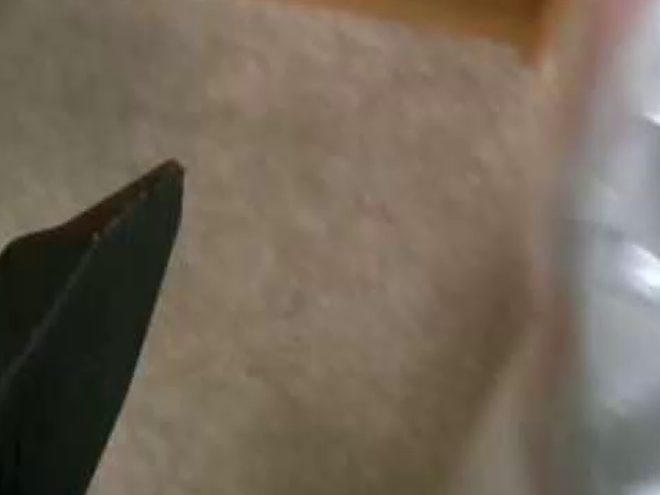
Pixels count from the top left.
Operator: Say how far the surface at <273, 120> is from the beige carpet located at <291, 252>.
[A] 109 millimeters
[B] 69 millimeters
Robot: [B] 69 millimeters
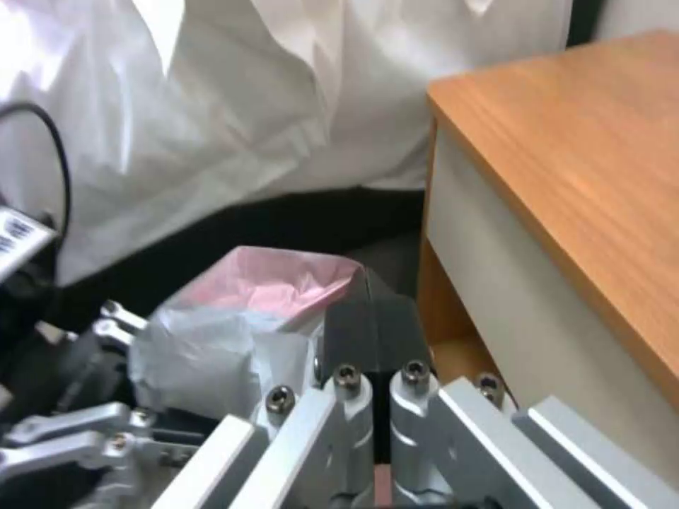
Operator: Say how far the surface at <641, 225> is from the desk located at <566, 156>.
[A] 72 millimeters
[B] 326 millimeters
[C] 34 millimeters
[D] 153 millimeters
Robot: [A] 72 millimeters
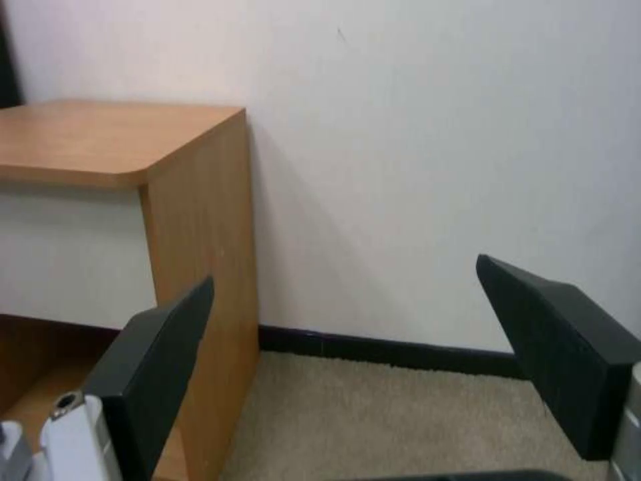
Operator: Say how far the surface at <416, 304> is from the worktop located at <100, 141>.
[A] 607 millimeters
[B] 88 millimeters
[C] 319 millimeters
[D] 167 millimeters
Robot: [A] 607 millimeters
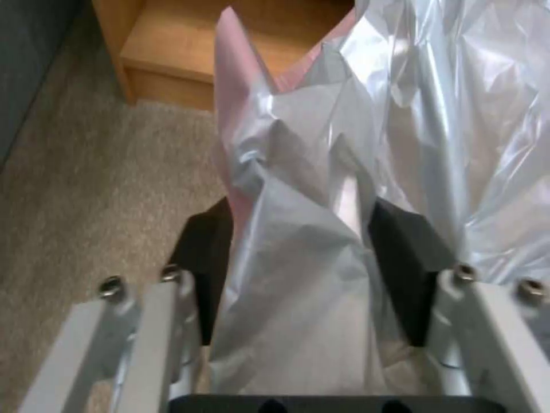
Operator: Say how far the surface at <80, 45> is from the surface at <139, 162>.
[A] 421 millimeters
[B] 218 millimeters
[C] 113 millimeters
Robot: [B] 218 millimeters
